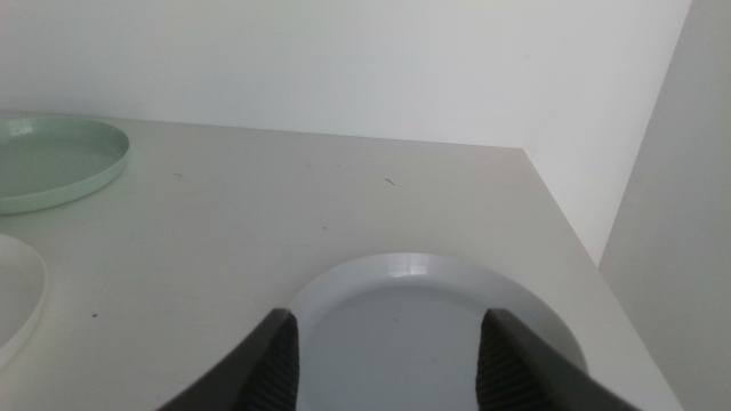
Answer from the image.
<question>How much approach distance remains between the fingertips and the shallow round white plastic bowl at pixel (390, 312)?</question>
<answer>21.1 cm or so.</answer>
